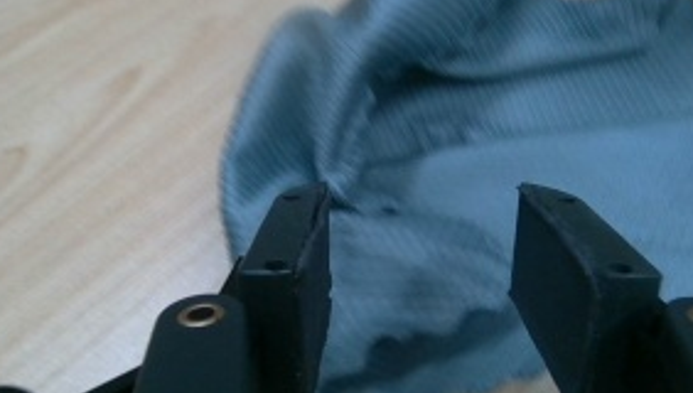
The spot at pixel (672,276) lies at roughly 13.2 centimetres from the camera.
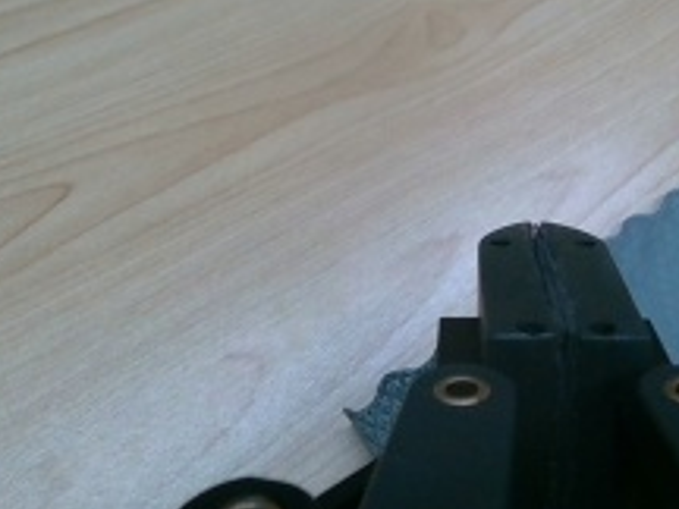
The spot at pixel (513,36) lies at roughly 18.9 centimetres from the camera.
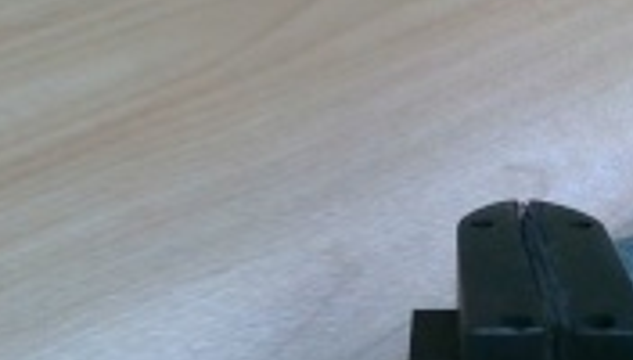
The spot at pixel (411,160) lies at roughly 15.6 centimetres from the camera.
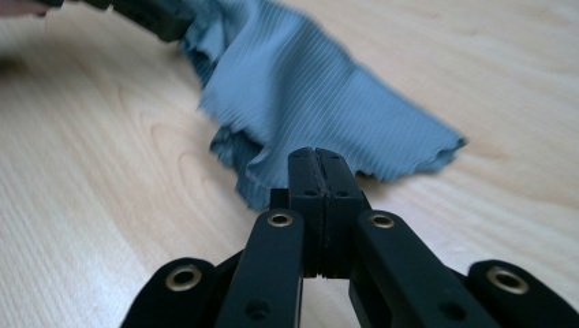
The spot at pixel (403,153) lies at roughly 15.9 centimetres from the camera.
